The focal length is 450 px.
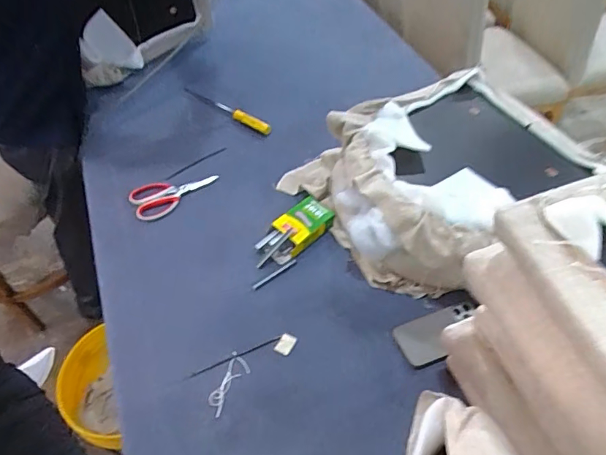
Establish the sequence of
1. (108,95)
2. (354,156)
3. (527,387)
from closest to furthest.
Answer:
1. (527,387)
2. (354,156)
3. (108,95)

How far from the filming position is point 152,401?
28.25 inches

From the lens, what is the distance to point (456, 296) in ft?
2.721

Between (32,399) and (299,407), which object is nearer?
(32,399)

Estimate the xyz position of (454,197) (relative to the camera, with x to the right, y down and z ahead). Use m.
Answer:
(0.270, -0.053, 0.801)

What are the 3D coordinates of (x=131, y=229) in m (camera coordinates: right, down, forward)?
(-0.362, 0.004, 0.947)

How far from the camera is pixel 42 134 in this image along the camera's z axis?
1078 mm

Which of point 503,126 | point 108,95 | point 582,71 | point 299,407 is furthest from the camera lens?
point 582,71

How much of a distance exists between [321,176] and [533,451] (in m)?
0.647

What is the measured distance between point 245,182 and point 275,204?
11.0 cm

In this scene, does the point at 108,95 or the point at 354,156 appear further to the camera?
the point at 108,95

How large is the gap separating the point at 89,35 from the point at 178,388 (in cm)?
90.4

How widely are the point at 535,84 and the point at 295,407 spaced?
5.152 feet

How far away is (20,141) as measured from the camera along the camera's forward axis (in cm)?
105.7

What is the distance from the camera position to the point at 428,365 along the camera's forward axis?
0.746 m

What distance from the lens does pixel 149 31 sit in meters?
1.241

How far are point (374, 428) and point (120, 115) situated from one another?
0.997m

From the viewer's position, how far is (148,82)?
1310 mm

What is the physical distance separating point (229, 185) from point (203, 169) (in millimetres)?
81

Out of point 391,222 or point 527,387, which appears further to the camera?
point 391,222

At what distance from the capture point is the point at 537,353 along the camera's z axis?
0.474 metres

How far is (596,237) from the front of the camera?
43.4cm

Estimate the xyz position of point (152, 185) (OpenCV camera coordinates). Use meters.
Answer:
(-0.336, -0.094, 1.002)
